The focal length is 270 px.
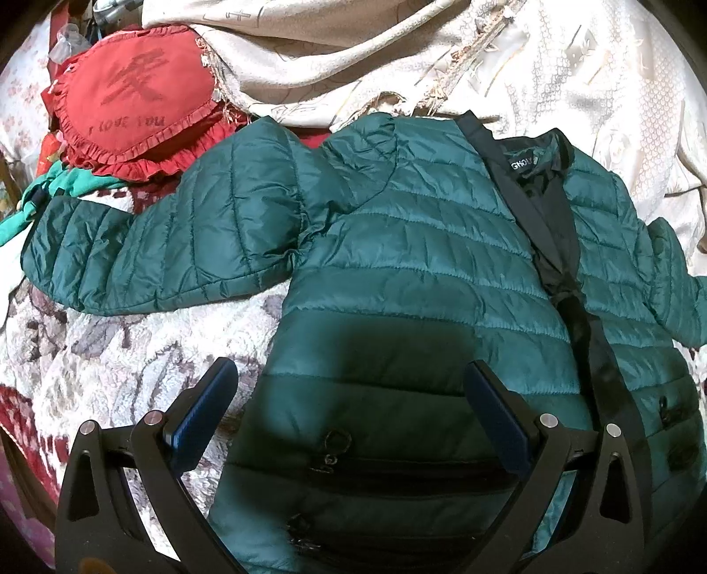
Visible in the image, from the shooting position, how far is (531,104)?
261 mm

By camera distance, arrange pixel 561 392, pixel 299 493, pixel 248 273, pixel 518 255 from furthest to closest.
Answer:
pixel 518 255, pixel 248 273, pixel 561 392, pixel 299 493

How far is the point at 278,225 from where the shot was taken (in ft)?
0.608

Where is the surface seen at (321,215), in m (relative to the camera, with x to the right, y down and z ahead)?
(-0.022, -0.057, 0.200)

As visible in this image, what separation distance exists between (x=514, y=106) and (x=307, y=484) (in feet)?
1.511

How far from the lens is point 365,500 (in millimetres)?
91

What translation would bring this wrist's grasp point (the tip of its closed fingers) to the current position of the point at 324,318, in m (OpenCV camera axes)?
(-0.015, -0.019, 0.025)

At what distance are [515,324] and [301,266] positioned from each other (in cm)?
15.7

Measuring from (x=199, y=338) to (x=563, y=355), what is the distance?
0.252 m

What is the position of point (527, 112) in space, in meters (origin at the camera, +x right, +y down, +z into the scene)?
(0.256, -0.258, 0.268)

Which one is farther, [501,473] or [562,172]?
[562,172]

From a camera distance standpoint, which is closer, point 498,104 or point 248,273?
point 248,273

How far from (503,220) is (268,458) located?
0.281 metres

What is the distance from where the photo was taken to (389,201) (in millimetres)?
225

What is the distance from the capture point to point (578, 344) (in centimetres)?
14.6

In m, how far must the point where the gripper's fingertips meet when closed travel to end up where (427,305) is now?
0.063

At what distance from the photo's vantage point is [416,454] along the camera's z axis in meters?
0.105

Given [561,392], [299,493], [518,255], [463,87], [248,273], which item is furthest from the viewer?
[463,87]

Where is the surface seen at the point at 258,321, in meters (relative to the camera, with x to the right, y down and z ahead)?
(-0.063, 0.021, 0.177)

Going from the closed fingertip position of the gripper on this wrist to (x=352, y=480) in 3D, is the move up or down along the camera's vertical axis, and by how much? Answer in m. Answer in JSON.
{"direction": "down", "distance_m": 0.048}

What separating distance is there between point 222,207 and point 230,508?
0.635 feet

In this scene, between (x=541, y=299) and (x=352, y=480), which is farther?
(x=541, y=299)

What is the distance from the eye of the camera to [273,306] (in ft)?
0.605

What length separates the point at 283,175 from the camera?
0.627ft

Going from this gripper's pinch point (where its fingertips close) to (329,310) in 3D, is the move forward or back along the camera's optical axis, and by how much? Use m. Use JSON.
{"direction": "forward", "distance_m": 0.029}

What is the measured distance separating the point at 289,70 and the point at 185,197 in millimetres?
252

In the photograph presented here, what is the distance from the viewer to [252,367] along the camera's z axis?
152 millimetres
